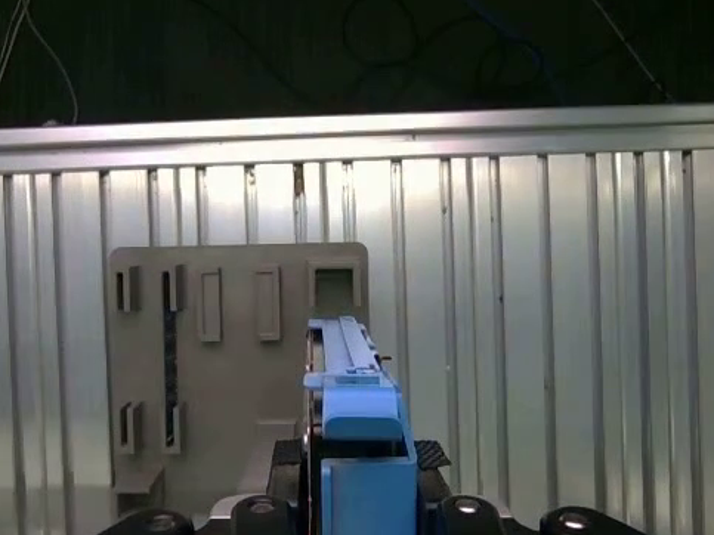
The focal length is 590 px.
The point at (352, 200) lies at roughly 478 millimetres from the camera.
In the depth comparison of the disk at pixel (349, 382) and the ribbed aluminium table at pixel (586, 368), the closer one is the disk.
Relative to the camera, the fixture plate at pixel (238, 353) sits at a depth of 466 millimetres.
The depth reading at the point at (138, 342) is 462 millimetres.
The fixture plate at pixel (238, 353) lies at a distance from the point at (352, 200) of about 154 millimetres.
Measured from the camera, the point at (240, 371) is 467 millimetres away.
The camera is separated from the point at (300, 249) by 466 millimetres.
